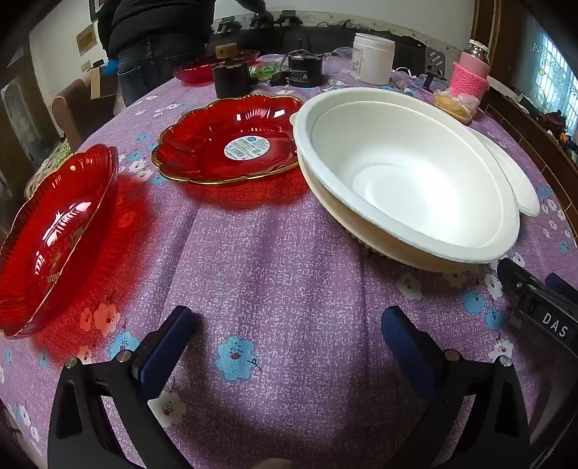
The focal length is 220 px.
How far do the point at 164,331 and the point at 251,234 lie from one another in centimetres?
7.9

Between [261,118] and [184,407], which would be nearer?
[184,407]

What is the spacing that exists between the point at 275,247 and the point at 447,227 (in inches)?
4.56

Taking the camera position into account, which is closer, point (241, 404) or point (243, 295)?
point (241, 404)

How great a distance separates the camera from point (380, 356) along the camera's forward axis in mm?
96

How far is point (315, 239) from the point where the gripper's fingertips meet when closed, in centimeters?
4.1

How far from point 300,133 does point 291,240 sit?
0.207 ft

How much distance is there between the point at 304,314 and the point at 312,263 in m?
0.031

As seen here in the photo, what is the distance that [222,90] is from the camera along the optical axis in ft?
0.877

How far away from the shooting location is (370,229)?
7.8 cm

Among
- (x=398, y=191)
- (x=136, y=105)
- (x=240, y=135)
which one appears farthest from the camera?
(x=136, y=105)

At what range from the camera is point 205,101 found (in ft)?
0.899

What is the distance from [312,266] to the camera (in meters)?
0.125

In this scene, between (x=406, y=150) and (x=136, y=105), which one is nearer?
(x=406, y=150)

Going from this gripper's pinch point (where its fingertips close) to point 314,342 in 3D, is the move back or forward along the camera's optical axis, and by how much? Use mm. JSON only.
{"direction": "back", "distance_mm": 29}

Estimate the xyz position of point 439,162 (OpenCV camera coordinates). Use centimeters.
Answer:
(11.8, -6.3, 13.5)

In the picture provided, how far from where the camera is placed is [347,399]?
0.276 ft

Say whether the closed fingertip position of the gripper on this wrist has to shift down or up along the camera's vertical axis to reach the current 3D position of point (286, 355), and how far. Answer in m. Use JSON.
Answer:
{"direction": "down", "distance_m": 0.020}

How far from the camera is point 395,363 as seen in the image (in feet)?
0.304

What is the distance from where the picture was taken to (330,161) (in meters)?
0.132

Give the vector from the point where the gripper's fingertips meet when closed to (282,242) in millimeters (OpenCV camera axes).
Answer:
(-3, -35, 4)

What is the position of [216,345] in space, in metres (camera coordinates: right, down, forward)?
(-0.036, 0.052, 0.100)

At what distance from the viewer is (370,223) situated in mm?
75

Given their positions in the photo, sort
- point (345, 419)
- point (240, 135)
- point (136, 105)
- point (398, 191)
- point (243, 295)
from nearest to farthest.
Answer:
point (345, 419) → point (243, 295) → point (398, 191) → point (240, 135) → point (136, 105)

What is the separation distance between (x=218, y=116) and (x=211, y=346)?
222 millimetres

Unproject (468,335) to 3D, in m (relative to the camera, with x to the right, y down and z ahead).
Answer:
(0.113, 0.058, 0.096)

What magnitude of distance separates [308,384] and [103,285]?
0.147 metres
